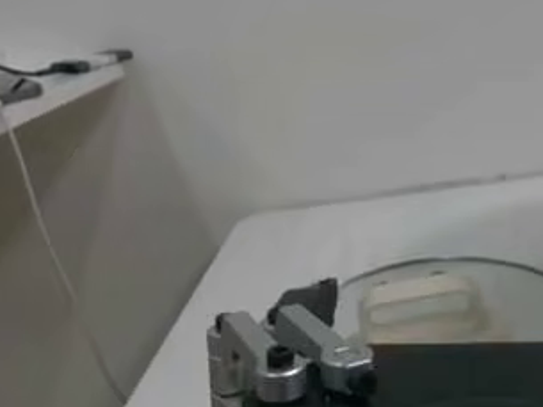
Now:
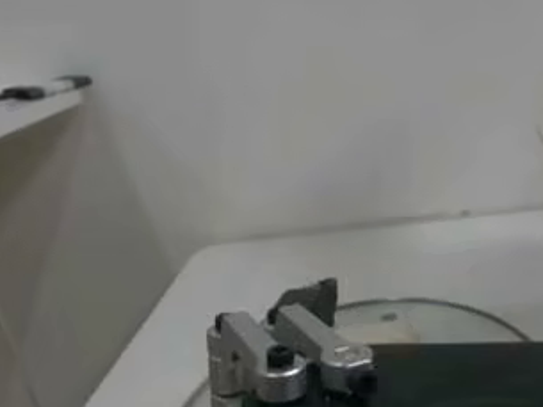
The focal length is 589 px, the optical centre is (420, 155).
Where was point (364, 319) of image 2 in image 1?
[418, 274]
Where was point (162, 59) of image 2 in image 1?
[202, 31]
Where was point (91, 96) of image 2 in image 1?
[133, 70]
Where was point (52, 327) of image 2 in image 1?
[102, 297]
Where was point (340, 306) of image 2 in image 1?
[388, 266]
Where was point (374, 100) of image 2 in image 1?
[411, 66]
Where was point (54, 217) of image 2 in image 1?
[101, 190]
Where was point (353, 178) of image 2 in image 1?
[391, 145]
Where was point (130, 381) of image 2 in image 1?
[191, 338]
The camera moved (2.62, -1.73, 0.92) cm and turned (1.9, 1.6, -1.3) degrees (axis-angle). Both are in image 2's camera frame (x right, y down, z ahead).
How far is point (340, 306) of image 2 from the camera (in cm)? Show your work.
In image 1: (388, 266)
Lens distortion: small
Corrected for the turn = (388, 266) rotated by (-1.9, -1.6, 1.3) degrees = (368, 286)
Shift in x = 368 - 340 = 28 px
Pixels from centre = 368 - 420 = -52 px
Depth = (focal length · move right - pixels from centre · move ahead) / shift = (589 · 2.62 - (-52) · 0.92) / 28 = (1543.18 - (-47.84)) / 28 = 1591.02 / 28 = 56.8 cm
